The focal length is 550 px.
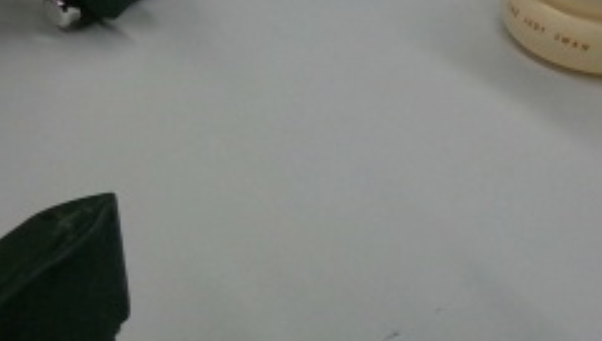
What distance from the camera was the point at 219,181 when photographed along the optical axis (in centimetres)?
23.0

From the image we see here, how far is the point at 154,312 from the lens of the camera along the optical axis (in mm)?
185

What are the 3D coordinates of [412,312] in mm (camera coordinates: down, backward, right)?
(48, -181, 38)

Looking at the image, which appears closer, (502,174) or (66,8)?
(502,174)

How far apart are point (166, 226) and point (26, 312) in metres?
0.150

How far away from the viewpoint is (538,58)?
295 millimetres

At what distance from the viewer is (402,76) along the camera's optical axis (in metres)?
0.285

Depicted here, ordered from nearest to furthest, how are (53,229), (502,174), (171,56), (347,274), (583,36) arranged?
(53,229) < (347,274) < (502,174) < (583,36) < (171,56)

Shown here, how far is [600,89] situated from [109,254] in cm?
27.1

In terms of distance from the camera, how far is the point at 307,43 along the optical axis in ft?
1.021

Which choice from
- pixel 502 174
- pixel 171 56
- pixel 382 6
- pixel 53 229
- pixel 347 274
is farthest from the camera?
pixel 382 6

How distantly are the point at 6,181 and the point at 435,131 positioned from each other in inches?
7.32

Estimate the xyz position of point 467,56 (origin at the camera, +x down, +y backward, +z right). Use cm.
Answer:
(-6.3, -29.8, 9.3)

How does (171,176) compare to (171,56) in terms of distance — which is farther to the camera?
(171,56)

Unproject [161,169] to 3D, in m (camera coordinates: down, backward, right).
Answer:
(0.000, -0.237, -0.059)

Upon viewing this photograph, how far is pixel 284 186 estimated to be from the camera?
227mm

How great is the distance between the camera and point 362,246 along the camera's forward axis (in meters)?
0.202

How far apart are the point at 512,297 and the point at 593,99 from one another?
138mm

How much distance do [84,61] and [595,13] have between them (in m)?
0.264

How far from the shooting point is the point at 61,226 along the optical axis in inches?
3.03

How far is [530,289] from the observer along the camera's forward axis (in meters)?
0.185

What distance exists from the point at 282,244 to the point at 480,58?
16.6cm

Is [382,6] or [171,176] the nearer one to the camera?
[171,176]
